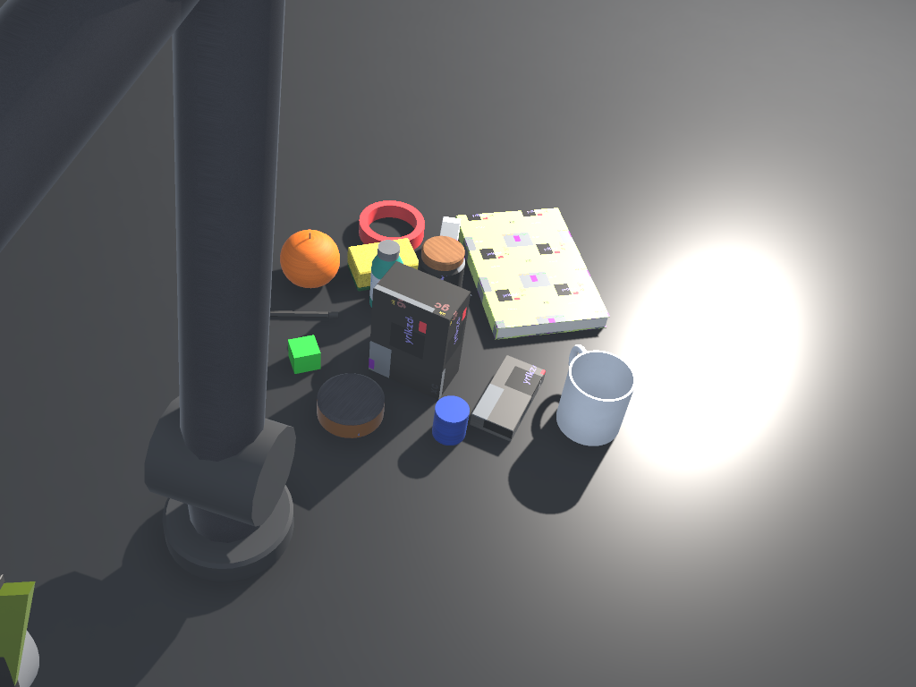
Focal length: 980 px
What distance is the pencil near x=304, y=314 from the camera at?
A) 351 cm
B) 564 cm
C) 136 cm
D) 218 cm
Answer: C
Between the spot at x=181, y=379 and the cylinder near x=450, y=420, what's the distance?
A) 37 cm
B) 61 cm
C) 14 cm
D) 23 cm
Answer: A
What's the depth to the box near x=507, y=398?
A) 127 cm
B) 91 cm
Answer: A
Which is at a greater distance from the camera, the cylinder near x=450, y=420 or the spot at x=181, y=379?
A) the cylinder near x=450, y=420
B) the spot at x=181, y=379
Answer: A
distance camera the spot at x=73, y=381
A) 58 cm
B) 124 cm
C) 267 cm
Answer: B
